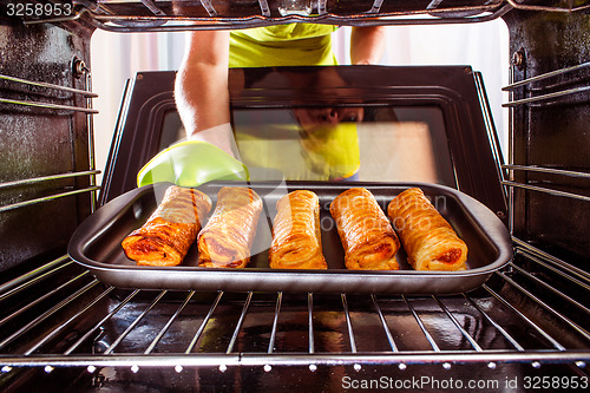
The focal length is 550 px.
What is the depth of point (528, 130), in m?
0.59
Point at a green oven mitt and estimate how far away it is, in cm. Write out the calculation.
Location: (191, 165)
Edges: (139, 170), (243, 164)
Span in pixels = √((243 − 139)² + (170 − 164)²) = 104 px
True span ≈ 11.3 cm
Distance from the camera = focal length × true span / span in pixels = 550 × 11.3 / 104 = 59.8 cm
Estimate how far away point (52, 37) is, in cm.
56.2
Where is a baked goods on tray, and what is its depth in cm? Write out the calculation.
Location: (169, 228)
Edges: (137, 263), (202, 192)
Span in pixels = √((202 − 137)² + (263 − 192)²) = 96 px
True span ≈ 9.4 cm
Distance from the camera = focal length × true span / span in pixels = 550 × 9.4 / 96 = 53.9 cm
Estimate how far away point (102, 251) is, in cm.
53.8
